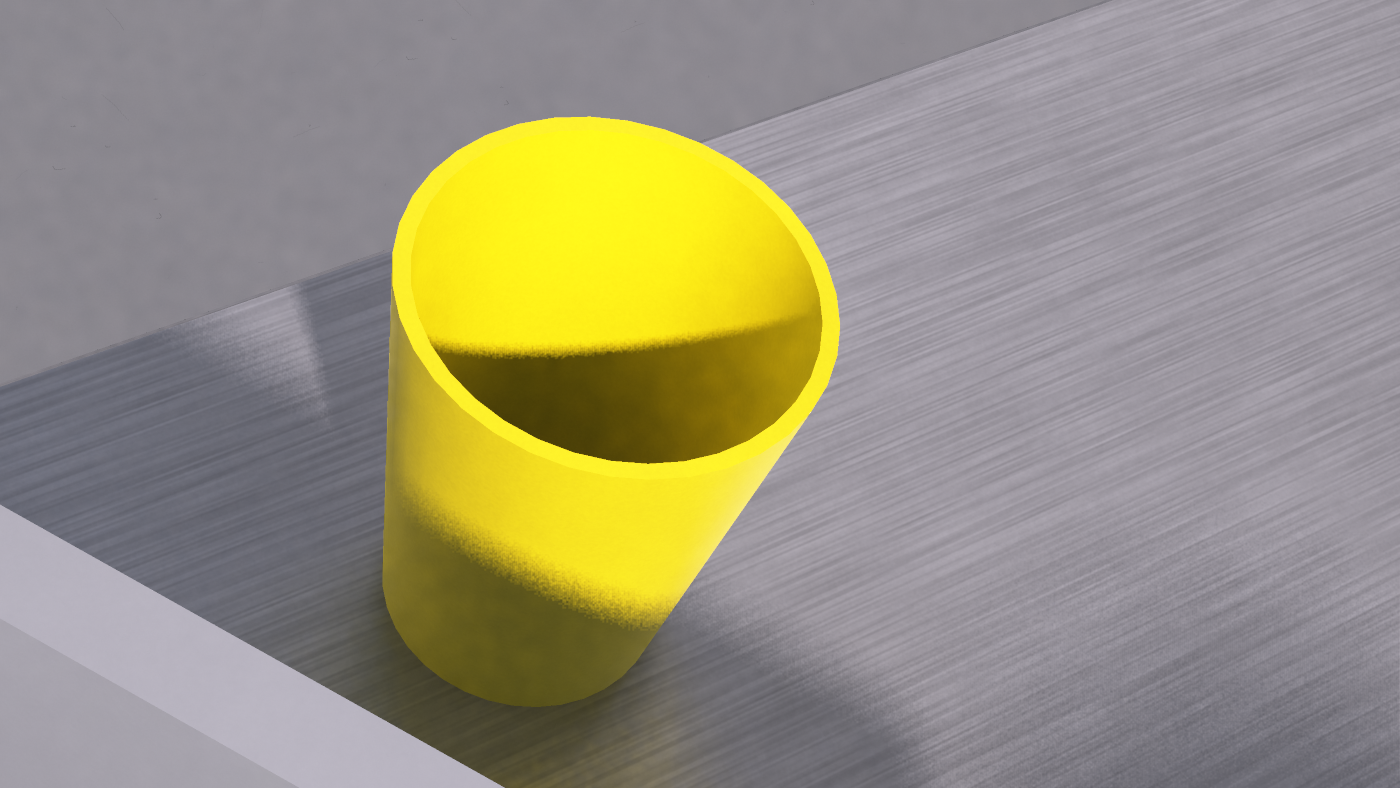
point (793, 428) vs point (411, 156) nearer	Point (793, 428)
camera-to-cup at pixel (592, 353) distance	53.1 centimetres
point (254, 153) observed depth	156.5 centimetres
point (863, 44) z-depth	172.0 centimetres
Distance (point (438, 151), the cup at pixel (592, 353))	107.9 centimetres
